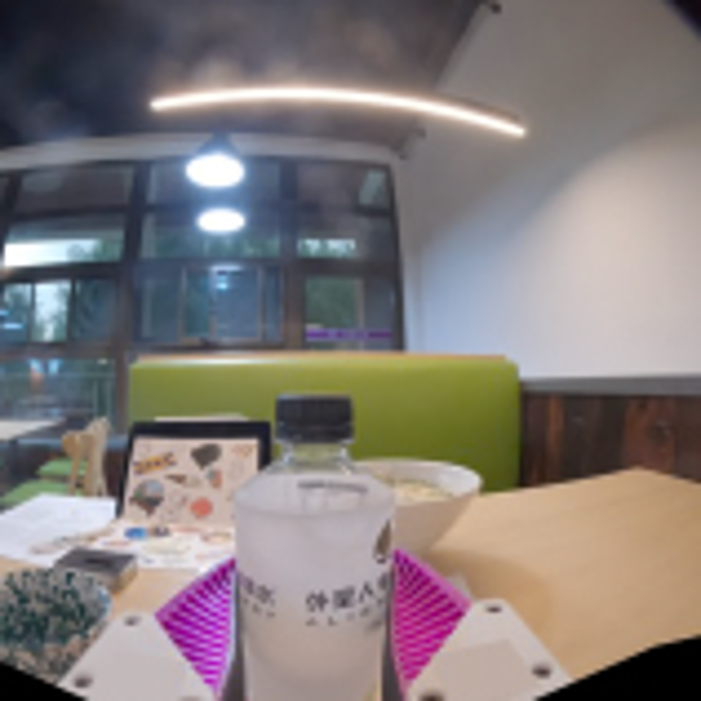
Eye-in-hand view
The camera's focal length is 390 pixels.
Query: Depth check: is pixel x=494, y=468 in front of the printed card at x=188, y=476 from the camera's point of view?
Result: No
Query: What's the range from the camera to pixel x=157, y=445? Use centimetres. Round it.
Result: 69 cm
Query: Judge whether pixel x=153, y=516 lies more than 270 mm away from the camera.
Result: Yes
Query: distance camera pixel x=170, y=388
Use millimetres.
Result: 1199 mm
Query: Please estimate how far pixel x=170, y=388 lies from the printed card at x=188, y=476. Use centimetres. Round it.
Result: 63 cm
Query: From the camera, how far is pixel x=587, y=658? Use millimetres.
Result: 164 mm
